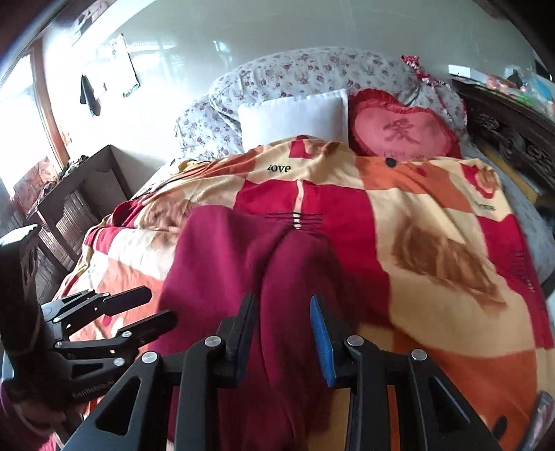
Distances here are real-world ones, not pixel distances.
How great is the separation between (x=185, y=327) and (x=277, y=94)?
2.715 ft

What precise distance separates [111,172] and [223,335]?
2.030m

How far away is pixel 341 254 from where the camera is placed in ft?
0.970

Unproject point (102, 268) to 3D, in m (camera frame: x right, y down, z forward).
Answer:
(-0.393, 0.051, 0.354)

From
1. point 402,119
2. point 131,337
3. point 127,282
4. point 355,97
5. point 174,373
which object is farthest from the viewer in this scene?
point 355,97

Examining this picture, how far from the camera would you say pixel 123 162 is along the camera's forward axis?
4.415 feet

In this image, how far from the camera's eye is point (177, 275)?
19.5 cm

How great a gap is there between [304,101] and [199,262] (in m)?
0.687

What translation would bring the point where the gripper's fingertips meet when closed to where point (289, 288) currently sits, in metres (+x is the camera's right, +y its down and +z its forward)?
(0.007, -0.004, 0.032)

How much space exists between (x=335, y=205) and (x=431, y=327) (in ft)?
0.794

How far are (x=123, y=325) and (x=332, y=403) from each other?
1.078ft

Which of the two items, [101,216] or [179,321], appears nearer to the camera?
[179,321]

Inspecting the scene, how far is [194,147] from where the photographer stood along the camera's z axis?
33.49 inches

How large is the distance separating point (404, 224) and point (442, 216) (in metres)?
0.091

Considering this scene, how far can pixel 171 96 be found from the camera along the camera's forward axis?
947mm

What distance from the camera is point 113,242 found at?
365mm

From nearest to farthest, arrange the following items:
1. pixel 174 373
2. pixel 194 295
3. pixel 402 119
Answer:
pixel 174 373 → pixel 194 295 → pixel 402 119

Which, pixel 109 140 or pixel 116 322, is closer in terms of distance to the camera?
pixel 116 322

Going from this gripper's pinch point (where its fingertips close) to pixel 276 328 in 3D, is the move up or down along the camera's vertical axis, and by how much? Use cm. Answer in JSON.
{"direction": "down", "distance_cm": 2.3}

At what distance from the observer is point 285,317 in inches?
5.87

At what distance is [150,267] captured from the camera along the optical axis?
0.989ft

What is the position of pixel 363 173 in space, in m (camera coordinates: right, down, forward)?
(0.177, -0.151, 0.409)

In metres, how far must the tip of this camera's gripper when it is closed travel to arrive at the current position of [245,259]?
0.066

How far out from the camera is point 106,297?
5.83 inches

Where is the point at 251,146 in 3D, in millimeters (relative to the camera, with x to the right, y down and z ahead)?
(-98, -350, 697)

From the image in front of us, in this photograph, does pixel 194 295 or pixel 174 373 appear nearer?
pixel 174 373

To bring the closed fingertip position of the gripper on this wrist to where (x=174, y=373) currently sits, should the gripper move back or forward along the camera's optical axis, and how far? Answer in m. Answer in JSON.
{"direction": "back", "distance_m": 0.068}
